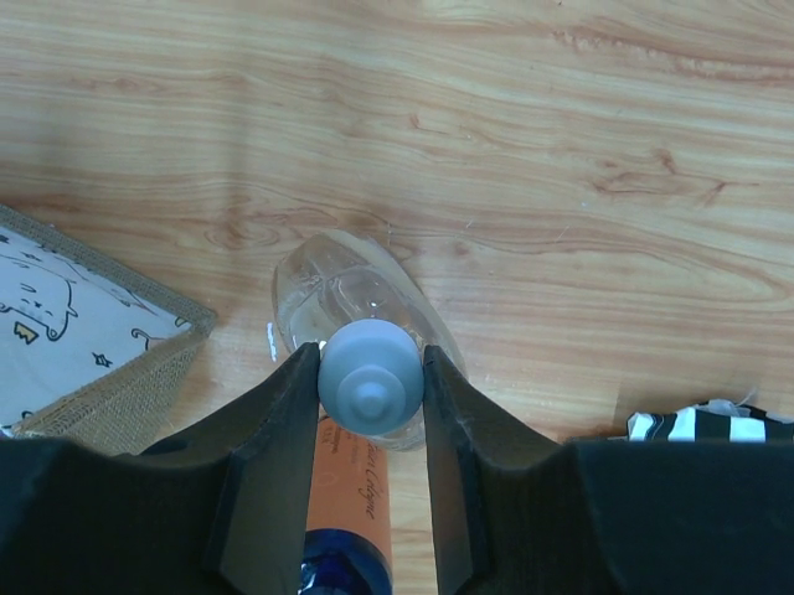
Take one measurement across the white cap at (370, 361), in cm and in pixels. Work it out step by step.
Actual span ≈ 3.1 cm
Endpoints: (370, 319), (370, 435)
Apparent span = 435 − 319 = 116 px
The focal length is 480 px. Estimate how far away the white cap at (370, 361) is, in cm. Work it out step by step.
Distance = focal length × actual span ÷ apparent span = 480 × 3.1 ÷ 116 = 12.8 cm
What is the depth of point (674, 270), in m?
0.31
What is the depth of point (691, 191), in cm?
30.6
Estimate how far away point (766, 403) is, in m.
0.33
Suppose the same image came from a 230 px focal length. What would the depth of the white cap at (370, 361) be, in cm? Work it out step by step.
Distance = focal length × actual span ÷ apparent span = 230 × 3.1 ÷ 116 = 6.1 cm
